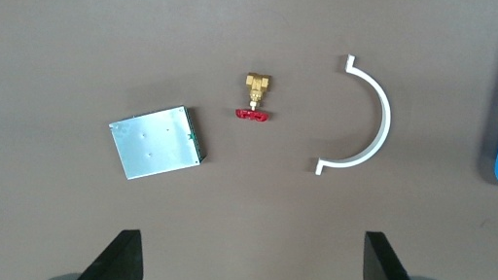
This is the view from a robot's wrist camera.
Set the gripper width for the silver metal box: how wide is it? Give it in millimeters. 133
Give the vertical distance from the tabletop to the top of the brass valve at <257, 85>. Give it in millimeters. 26
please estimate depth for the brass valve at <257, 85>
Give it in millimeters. 590
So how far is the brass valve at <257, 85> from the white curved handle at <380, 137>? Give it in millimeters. 211
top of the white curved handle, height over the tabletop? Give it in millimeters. 26
